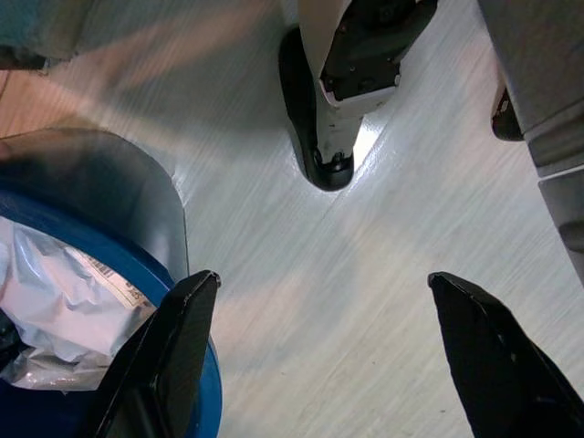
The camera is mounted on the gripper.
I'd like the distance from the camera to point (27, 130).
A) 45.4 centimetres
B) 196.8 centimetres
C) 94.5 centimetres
A
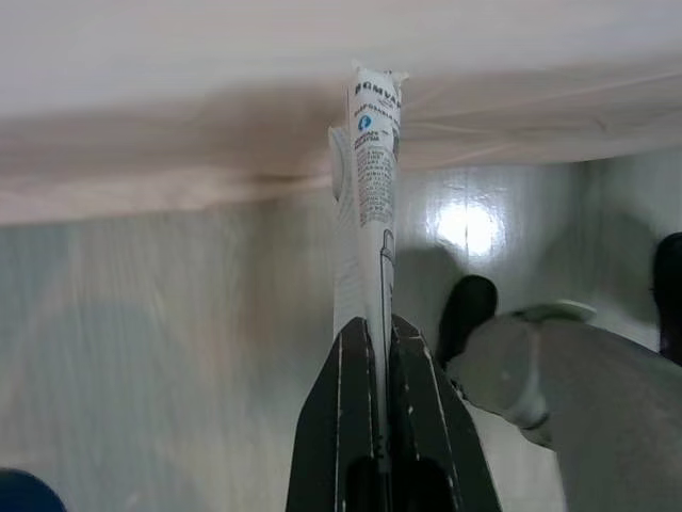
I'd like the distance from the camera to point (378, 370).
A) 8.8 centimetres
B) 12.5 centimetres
A
